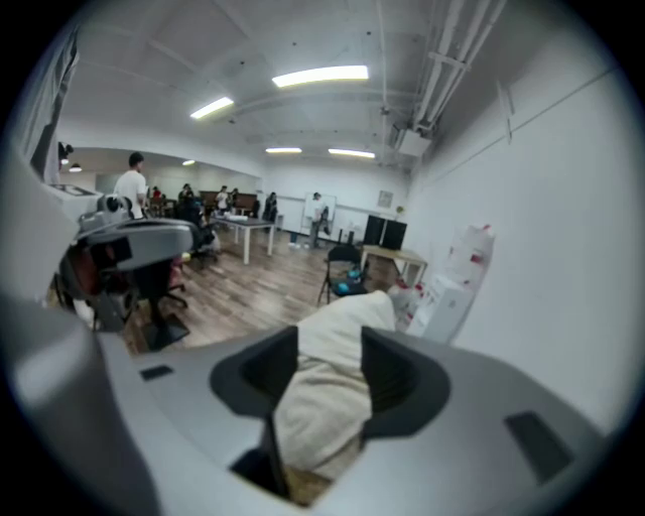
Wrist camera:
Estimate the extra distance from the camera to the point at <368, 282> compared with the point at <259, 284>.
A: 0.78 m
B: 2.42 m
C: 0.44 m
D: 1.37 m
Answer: A: 0.78 m
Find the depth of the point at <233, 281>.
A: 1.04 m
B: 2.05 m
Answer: B: 2.05 m
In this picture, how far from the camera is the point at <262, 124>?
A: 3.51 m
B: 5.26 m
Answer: A: 3.51 m
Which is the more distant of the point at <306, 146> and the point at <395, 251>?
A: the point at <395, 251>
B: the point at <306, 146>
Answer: B: the point at <306, 146>
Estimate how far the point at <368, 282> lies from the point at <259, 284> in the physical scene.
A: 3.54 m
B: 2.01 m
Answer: B: 2.01 m
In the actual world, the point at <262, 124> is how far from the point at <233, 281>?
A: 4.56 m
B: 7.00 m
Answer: A: 4.56 m
